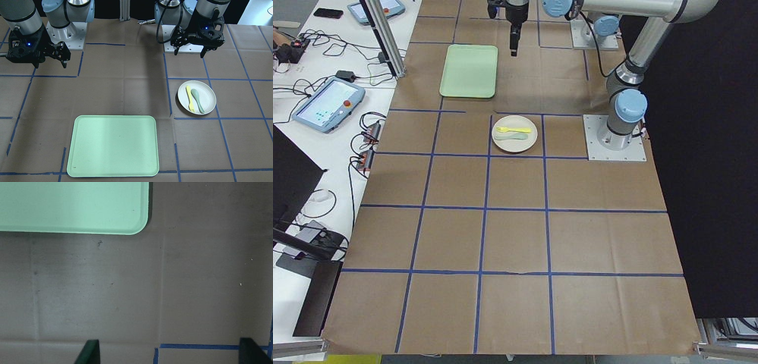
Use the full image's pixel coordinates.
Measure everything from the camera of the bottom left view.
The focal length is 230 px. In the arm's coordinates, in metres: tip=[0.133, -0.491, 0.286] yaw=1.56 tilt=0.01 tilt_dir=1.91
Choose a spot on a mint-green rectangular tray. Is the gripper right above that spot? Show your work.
Mint-green rectangular tray: pixel (66, 187)
Where the gripper would land: (156, 274)
Offset right in the image ≈ -0.160 m
Offset up in the image ≈ 0.166 m
Image right, in the arm's axes = (cos(yaw), sin(yaw)) = (cos(1.56), sin(1.56)) = (0.011, 1.000)
Image up, in the arm's axes = (-sin(yaw), cos(yaw)) = (-1.000, 0.011)
Move = offset right × image right + offset up × image up = -0.160 × (0.011, 1.000) + 0.166 × (-1.000, 0.011) = (-0.168, -0.158) m
Target = tip + move = (0.133, -0.491) + (-0.168, -0.158) = (-0.035, -0.649) m
Length of the move = √((-0.168)² + (-0.158)²) = 0.231 m
Lined up (within 0.02 m)? 0.231 ≥ 0.02, so no
